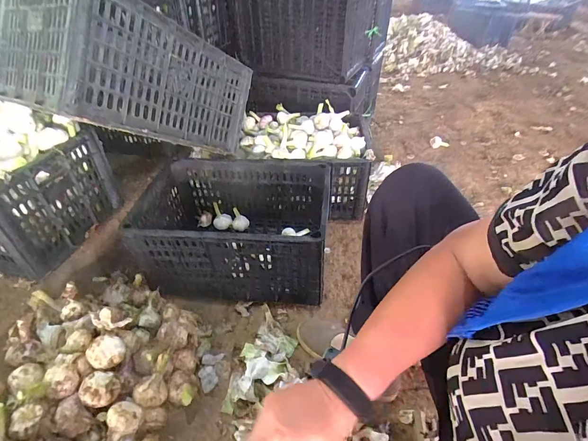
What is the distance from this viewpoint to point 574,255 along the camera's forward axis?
0.692 feet

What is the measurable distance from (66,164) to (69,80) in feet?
0.863

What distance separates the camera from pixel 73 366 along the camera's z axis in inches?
21.82

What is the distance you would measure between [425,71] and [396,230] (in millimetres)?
1988

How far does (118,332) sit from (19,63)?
1.764 ft

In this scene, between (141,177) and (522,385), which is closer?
(522,385)

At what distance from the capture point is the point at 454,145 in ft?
4.557

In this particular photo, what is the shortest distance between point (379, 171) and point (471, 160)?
447 mm

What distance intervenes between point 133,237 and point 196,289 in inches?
8.13

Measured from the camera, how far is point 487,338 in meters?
0.261

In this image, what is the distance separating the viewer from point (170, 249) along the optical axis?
70.6cm

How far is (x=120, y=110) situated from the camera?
603mm

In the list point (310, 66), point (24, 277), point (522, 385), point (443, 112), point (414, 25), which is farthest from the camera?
point (414, 25)

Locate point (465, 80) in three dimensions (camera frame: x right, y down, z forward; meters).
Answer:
(1.045, -0.855, 1.976)

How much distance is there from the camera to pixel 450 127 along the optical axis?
1.508 metres

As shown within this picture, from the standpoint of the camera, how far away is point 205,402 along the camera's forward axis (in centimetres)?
61.3

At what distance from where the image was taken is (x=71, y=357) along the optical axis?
563mm

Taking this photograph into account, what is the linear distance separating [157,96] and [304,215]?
492 mm

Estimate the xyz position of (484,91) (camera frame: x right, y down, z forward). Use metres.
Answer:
(1.060, -0.719, 1.808)

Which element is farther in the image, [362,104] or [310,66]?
[362,104]

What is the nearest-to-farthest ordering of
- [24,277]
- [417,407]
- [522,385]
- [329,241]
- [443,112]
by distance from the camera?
[522,385], [417,407], [24,277], [329,241], [443,112]

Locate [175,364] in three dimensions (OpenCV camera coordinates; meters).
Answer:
(-0.230, 0.279, 0.629)

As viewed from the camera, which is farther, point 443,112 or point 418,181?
point 443,112
